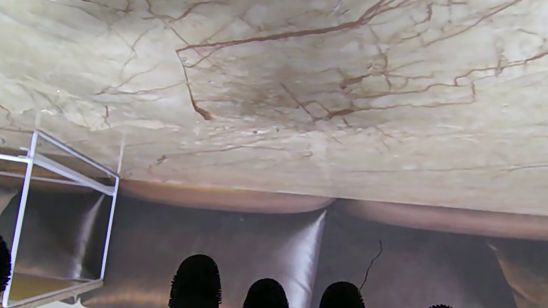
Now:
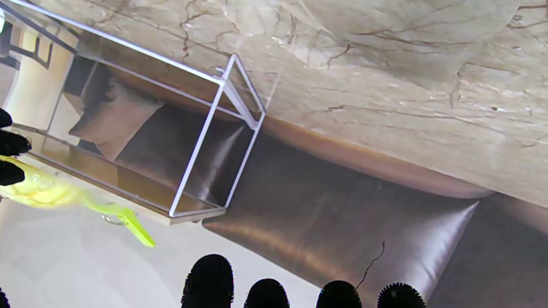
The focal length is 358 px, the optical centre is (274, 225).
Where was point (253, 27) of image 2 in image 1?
[17, 105]
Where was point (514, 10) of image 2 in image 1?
[175, 54]
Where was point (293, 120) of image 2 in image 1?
[146, 178]
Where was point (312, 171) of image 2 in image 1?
[178, 220]
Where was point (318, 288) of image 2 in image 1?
out of view
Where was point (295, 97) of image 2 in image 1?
[124, 156]
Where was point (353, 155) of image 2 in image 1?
[211, 196]
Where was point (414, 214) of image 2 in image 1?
[277, 236]
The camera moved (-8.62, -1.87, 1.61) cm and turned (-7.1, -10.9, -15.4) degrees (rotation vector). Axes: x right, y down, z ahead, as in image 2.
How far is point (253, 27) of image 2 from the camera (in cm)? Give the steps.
In image 1: (17, 105)
Lens distortion: small
Without the rotation = (17, 105) rotated by (7.1, 10.9, 15.4) degrees = (140, 15)
Parallax in x = 140 - 253 = -113 px
Pixels from centre = 140 - 274 = -134 px
Depth = (focal length · move right - pixels from centre · move ahead) / parallax = (358 · (-8.62) - (-134) · 1.61) / (-113) = (-3085.96 - (-215.74)) / (-113) = -2870.22 / (-113) = 25.4 cm
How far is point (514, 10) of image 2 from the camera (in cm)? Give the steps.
In image 1: (175, 54)
Lens distortion: small
Without the rotation = (175, 54) rotated by (7.1, 10.9, 15.4) degrees = (297, -12)
Parallax in x = 297 - 514 = -217 px
Pixels from centre = 297 - 274 = 23 px
Depth = (focal length · move right - pixels from centre · move ahead) / parallax = (358 · (-8.62) - 23 · 1.61) / (-217) = (-3085.96 - 37.03) / (-217) = -3122.99 / (-217) = 14.4 cm
